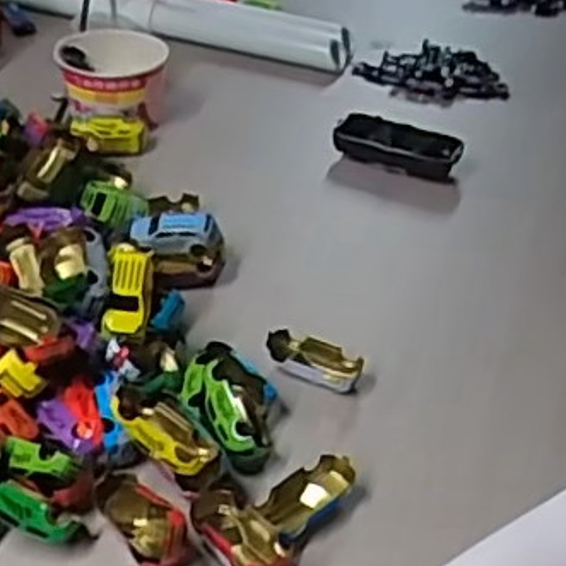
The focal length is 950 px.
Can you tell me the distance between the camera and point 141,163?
80.3 cm

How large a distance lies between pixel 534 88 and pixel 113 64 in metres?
0.384

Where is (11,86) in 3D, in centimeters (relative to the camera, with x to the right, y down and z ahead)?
(-25.1, -18.1, 91.1)

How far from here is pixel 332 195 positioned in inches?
30.60

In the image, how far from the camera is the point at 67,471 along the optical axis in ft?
1.637

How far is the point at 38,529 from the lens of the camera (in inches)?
19.20

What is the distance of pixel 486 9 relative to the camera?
0.994 meters

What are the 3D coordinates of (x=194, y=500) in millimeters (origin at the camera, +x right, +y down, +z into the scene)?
(-48, 117, 509)

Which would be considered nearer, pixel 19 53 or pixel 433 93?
pixel 433 93

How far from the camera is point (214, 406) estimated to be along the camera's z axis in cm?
54.6

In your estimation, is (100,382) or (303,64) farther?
(303,64)

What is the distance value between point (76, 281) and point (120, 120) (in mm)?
267

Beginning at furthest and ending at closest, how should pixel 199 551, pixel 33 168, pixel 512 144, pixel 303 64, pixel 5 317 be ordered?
1. pixel 303 64
2. pixel 512 144
3. pixel 33 168
4. pixel 5 317
5. pixel 199 551

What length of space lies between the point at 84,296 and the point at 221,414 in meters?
0.113

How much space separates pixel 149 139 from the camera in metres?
0.845

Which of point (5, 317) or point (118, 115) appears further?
point (118, 115)

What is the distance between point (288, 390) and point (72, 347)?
0.451 ft

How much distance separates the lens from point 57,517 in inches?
20.26

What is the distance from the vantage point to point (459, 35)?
950mm

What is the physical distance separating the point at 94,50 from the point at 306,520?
503 mm

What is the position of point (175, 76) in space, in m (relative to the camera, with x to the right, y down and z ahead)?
(-0.100, -0.193, 0.917)

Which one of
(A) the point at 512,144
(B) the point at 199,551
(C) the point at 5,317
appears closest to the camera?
(B) the point at 199,551

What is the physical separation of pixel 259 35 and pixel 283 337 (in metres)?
0.420
